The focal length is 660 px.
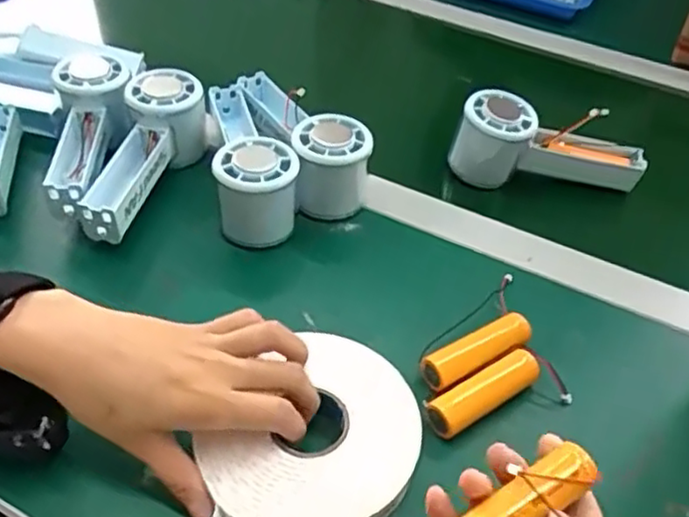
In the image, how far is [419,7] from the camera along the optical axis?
2.564 feet

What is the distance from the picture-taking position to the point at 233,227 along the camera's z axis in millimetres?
457

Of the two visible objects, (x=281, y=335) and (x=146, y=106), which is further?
(x=146, y=106)

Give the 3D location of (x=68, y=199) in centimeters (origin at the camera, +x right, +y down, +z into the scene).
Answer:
(-19.0, -4.1, 45.2)

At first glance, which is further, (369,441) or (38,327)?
(369,441)

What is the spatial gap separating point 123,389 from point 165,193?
8.84 inches

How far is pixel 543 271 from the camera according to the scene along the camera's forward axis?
474 mm

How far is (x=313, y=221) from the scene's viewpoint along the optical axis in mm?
493

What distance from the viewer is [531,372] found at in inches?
15.27

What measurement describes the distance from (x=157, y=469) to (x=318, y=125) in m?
0.266

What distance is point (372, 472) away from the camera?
45.5cm

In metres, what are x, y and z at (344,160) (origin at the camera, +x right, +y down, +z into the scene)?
(0.000, -0.069, 0.458)

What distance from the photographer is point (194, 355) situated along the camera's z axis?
324 millimetres

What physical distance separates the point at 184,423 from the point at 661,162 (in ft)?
2.172

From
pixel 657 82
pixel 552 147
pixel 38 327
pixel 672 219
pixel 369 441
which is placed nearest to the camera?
pixel 38 327

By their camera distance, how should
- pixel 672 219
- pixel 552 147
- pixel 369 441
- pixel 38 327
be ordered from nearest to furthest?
pixel 38 327
pixel 369 441
pixel 552 147
pixel 672 219

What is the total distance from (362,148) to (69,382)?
25.0 centimetres

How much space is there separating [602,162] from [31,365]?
438 millimetres

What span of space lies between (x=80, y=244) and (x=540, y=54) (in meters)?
0.527

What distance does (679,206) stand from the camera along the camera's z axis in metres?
0.796

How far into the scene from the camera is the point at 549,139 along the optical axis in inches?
20.60

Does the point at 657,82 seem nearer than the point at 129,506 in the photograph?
No

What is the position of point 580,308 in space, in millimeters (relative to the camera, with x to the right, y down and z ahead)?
(161, 34, 450)
